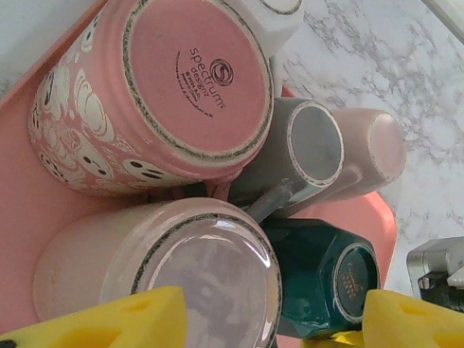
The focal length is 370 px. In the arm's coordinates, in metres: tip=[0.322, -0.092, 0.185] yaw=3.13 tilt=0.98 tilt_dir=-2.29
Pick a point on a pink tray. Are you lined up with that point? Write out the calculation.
Pink tray: pixel (4, 203)
Where the gripper would land, going straight down: (75, 274)
Error right in the image: about -0.039 m
Error up in the image: about 0.039 m
Image right, in the arm's axes = (cos(yaw), sin(yaw)) = (cos(3.13), sin(3.13)) = (-1.000, 0.012)
Image up, in the arm's axes = (-sin(yaw), cos(yaw)) = (-0.012, -1.000)
Move = error right * image right + error up * image up = -0.039 * (-1.000, 0.012) + 0.039 * (-0.012, -1.000) = (0.039, -0.039) m
Target = tip + move = (0.322, -0.092) + (0.039, -0.039) = (0.361, -0.131) m
Length of the move = sqrt(0.039^2 + (-0.039)^2) = 0.055 m
Lined up (within 0.02 m)? 0.055 >= 0.02, so no
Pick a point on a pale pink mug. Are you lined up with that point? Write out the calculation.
Pale pink mug: pixel (198, 288)
Where the gripper would land, going straight down: (75, 274)
Error right in the image: about 0.013 m
Error up in the image: about -0.001 m
Image right, in the arm's axes = (cos(yaw), sin(yaw)) = (cos(3.13), sin(3.13)) = (-1.000, 0.012)
Image up, in the arm's axes = (-sin(yaw), cos(yaw)) = (-0.012, -1.000)
Move = error right * image right + error up * image up = 0.013 * (-1.000, 0.012) + (-0.001) * (-0.012, -1.000) = (-0.013, 0.001) m
Target = tip + move = (0.322, -0.092) + (-0.013, 0.001) = (0.309, -0.091) m
Length of the move = sqrt((-0.013)^2 + 0.001^2) = 0.013 m
Lined up (within 0.02 m)? 0.013 < 0.02, so yes
